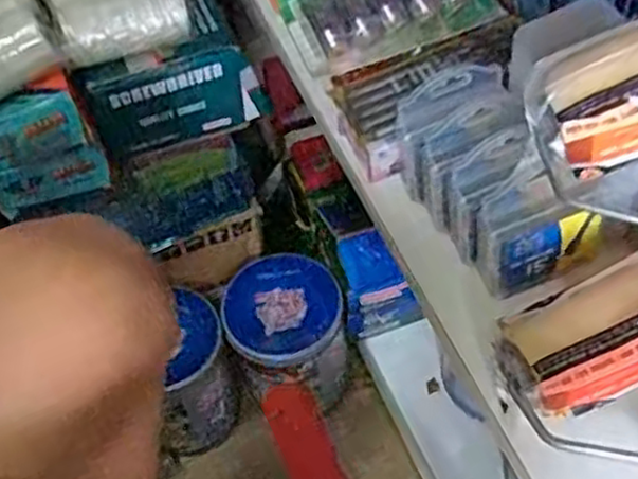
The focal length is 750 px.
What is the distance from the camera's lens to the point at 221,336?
0.689 meters

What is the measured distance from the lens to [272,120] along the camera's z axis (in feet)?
2.952

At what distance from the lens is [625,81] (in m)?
0.377

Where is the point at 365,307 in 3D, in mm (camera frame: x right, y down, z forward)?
(45, 69, 741)

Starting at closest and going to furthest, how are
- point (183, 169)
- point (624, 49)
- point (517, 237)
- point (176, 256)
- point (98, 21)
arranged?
point (624, 49)
point (517, 237)
point (98, 21)
point (183, 169)
point (176, 256)

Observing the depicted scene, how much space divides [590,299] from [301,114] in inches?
21.26

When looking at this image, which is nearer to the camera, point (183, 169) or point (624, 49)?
point (624, 49)

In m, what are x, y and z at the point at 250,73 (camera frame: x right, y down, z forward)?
(-0.056, -0.130, 0.621)

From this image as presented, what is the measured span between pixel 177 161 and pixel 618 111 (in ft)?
1.255

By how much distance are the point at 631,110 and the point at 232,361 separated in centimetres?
44.5

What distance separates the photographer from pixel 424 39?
0.546 meters

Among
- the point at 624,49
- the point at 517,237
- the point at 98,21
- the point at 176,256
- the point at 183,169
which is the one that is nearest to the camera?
the point at 624,49

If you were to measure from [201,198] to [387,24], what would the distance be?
0.240m

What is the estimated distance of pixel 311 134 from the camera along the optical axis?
2.906 ft

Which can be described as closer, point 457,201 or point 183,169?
point 457,201

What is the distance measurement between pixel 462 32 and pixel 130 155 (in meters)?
0.276

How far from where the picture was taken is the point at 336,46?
0.534 metres

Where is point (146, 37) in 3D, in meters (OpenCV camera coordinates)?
(-0.127, -0.145, 0.568)

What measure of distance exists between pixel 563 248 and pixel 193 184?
0.346 metres

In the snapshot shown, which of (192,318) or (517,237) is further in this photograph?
(192,318)

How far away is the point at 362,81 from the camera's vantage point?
54.7 centimetres

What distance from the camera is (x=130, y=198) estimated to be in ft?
2.164

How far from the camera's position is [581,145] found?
1.273 ft
